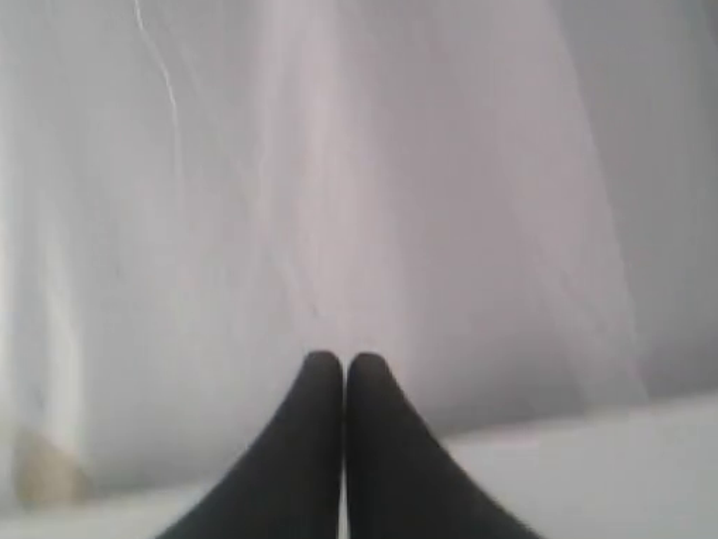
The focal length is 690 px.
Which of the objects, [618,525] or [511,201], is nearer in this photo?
[618,525]

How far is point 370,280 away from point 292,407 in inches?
24.58

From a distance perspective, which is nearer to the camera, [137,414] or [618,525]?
[618,525]

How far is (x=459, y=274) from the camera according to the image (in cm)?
71.2

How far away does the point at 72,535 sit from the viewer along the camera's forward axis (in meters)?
0.741

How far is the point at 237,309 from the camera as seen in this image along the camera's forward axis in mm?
737

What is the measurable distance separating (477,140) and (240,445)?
1.344 ft

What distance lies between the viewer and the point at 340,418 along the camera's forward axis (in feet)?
0.316

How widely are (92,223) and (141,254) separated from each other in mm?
62

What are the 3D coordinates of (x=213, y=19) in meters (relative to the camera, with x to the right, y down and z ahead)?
(-0.146, -0.252, 0.685)

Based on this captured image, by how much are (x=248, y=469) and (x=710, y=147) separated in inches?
27.30

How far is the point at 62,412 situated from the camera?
0.769m

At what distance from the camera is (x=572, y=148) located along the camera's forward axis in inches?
26.72

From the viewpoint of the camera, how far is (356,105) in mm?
686

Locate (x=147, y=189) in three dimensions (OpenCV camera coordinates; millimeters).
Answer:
(-222, -84, 721)

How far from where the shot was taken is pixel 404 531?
7.0 centimetres

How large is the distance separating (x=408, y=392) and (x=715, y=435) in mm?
282

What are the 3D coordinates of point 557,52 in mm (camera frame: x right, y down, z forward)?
(189, -206, 663)

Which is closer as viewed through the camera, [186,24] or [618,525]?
[618,525]

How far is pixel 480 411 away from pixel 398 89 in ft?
1.123

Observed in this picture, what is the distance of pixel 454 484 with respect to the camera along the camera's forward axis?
3.19 inches
